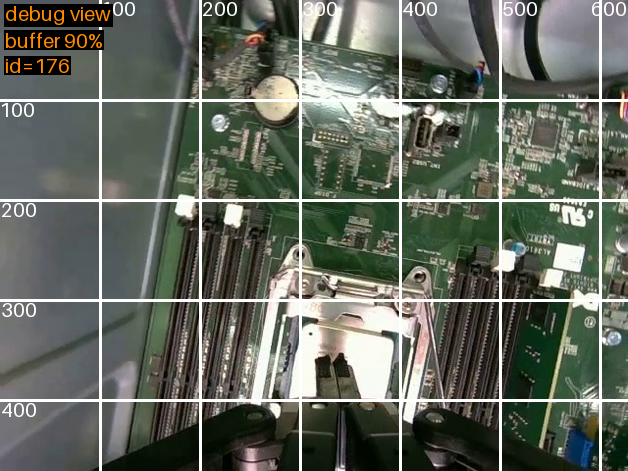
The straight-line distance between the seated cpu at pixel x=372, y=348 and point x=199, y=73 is 6 in.
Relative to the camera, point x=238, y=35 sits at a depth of 7 in.
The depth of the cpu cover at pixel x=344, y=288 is 7 in.
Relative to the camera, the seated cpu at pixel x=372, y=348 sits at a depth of 7 in.
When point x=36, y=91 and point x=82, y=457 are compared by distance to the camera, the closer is point x=36, y=91.
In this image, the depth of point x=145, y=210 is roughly 6 in.
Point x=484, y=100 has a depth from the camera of 7 in.
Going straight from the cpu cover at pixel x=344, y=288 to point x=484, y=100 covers 4 in.
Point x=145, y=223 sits 6 in from the camera.
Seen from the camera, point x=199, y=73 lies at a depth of 7 in.
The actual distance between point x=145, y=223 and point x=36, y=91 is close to 3 in.
